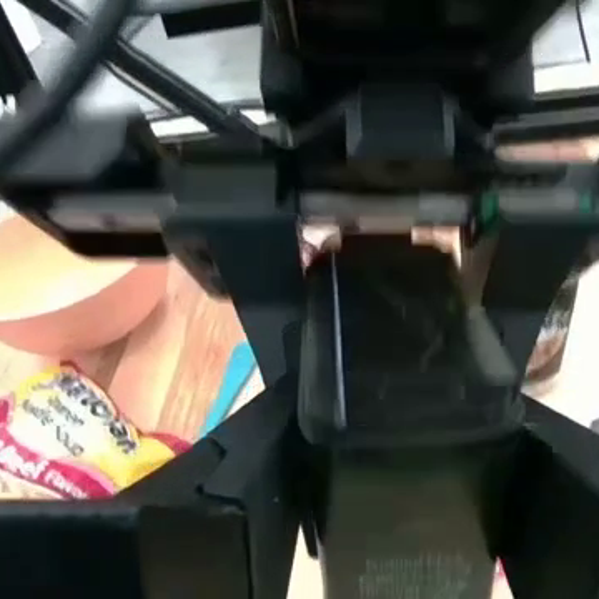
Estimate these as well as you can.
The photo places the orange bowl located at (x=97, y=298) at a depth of 33.2 cm.
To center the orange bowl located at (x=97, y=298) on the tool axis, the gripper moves 16.0 cm left and 5.9 cm down.
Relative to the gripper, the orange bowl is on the left.
